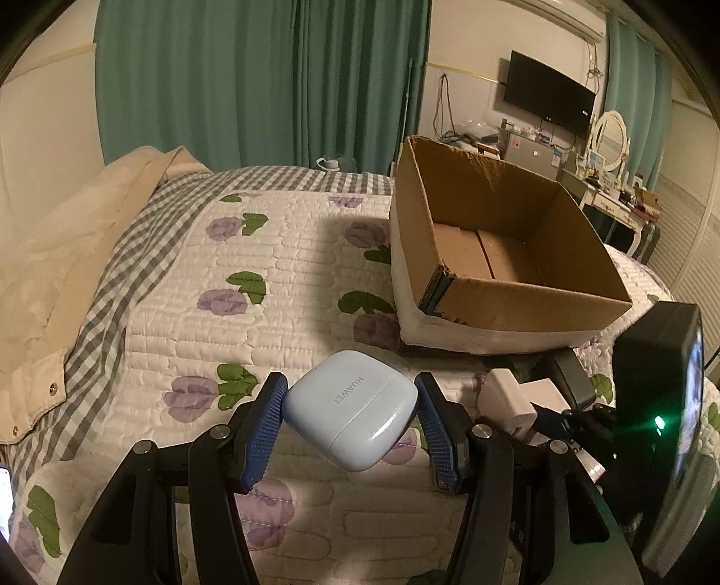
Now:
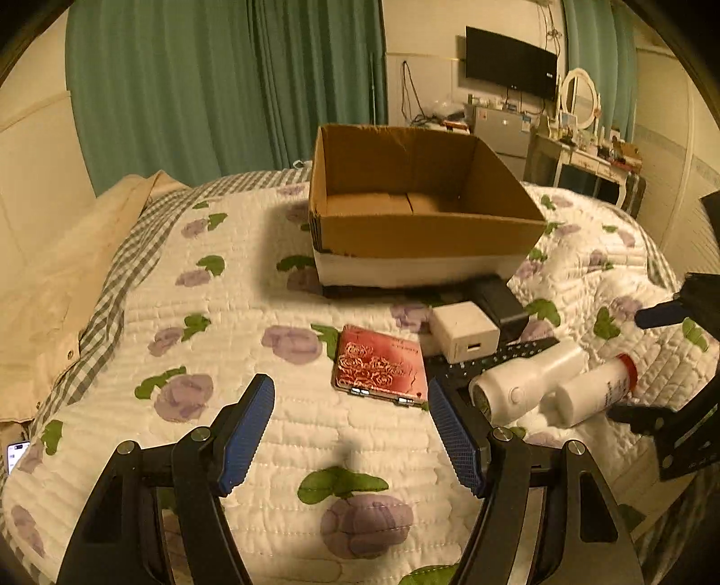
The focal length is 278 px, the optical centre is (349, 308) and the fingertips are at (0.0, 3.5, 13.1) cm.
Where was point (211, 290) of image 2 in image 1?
[253, 330]
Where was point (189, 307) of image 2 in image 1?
[223, 350]
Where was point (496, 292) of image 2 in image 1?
[572, 369]
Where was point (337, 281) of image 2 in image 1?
[426, 343]
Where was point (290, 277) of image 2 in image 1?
[357, 323]
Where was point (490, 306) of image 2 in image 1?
[568, 386]
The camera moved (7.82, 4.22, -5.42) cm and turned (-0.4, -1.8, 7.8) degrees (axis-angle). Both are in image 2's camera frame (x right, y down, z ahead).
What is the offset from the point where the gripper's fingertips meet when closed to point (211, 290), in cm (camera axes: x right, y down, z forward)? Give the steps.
In image 1: (253, 330)
Lens distortion: too large to triangulate
Depth ≈ 26.9 cm
Right of the camera ≈ -14.7 cm
Down from the camera ≈ -1.9 cm
Offset = (right, down, depth) − fingertips = (-14.7, -1.9, 26.9) − (0.0, 3.5, 13.1) = (-14.7, -5.4, 13.8) cm
Between the fingers? no
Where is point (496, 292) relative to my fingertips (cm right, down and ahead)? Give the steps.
In image 1: (572, 369)
Lens distortion: too large to triangulate
Depth ≈ 23.9 cm
Right of the camera ≈ 14.1 cm
Down from the camera ≈ -1.5 cm
Offset = (right, down, depth) − fingertips = (14.1, -1.5, 23.9) − (0.0, 3.5, 13.1) = (14.1, -5.0, 10.8) cm
Between the fingers? no
